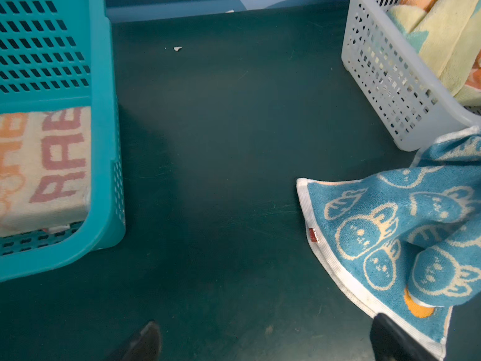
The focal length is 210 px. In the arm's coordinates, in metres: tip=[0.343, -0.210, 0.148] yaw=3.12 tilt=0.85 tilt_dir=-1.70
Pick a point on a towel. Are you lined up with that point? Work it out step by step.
Towel: pixel (416, 234)
Where the gripper would land if lowered straight down: (245, 304)
Offset right in the picture ≈ 0.190 m
Offset up in the picture ≈ 0.066 m
Picture right, in the arm's axes = (cos(yaw), sin(yaw)) = (cos(3.12), sin(3.12)) = (-1.000, 0.022)
Picture up, in the arm's axes = (-sin(yaw), cos(yaw)) = (-0.022, -1.000)
Move = offset right × picture right + offset up × picture up = 0.190 × (-1.000, 0.022) + 0.066 × (-0.022, -1.000) = (-0.191, -0.062) m
Goal = tip + move = (0.343, -0.210) + (-0.191, -0.062) = (0.152, -0.272) m
Length of the move = √((-0.191)² + (-0.062)²) = 0.201 m
Lined up (within 0.02 m)? 0.201 ≥ 0.02, so no
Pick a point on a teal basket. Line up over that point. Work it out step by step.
Teal basket: pixel (40, 45)
Where the gripper would land if lowered straight down: (245, 304)
Offset right in the picture ≈ -0.224 m
Offset up in the picture ≈ 0.237 m
Picture right, in the arm's axes = (cos(yaw), sin(yaw)) = (cos(3.12), sin(3.12)) = (-1.000, 0.022)
Picture up, in the arm's axes = (-sin(yaw), cos(yaw)) = (-0.022, -1.000)
Move = offset right × picture right + offset up × picture up = -0.224 × (-1.000, 0.022) + 0.237 × (-0.022, -1.000) = (0.219, -0.242) m
Goal = tip + move = (0.343, -0.210) + (0.219, -0.242) = (0.562, -0.452) m
Length of the move = √(0.219² + (-0.242)²) = 0.326 m
Lined up to begin with (within 0.02 m)? 0.326 ≥ 0.02, so no
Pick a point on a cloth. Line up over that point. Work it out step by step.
Cloth: pixel (30, 151)
Where the gripper would land if lowered straight down: (245, 304)
Offset right in the picture ≈ -0.232 m
Offset up in the picture ≈ 0.142 m
Picture right, in the arm's axes = (cos(yaw), sin(yaw)) = (cos(3.12), sin(3.12)) = (-1.000, 0.022)
Picture up, in the arm's axes = (-sin(yaw), cos(yaw)) = (-0.022, -1.000)
Move = offset right × picture right + offset up × picture up = -0.232 × (-1.000, 0.022) + 0.142 × (-0.022, -1.000) = (0.229, -0.147) m
Goal = tip + move = (0.343, -0.210) + (0.229, -0.147) = (0.572, -0.357) m
Length of the move = √(0.229² + (-0.147)²) = 0.272 m
Lined up to begin with (within 0.02 m)? 0.272 ≥ 0.02, so no
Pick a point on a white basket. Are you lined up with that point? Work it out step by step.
White basket: pixel (416, 106)
Where the gripper would land if lowered straight down: (245, 304)
Offset right in the picture ≈ 0.191 m
Offset up in the picture ≈ 0.198 m
Picture right, in the arm's axes = (cos(yaw), sin(yaw)) = (cos(3.12), sin(3.12)) = (-1.000, 0.022)
Picture up, in the arm's axes = (-sin(yaw), cos(yaw)) = (-0.022, -1.000)
Move = offset right × picture right + offset up × picture up = 0.191 × (-1.000, 0.022) + 0.198 × (-0.022, -1.000) = (-0.195, -0.194) m
Goal = tip + move = (0.343, -0.210) + (-0.195, -0.194) = (0.148, -0.404) m
Length of the move = √((-0.195)² + (-0.194)²) = 0.275 m
Lined up (within 0.02 m)? 0.275 ≥ 0.02, so no
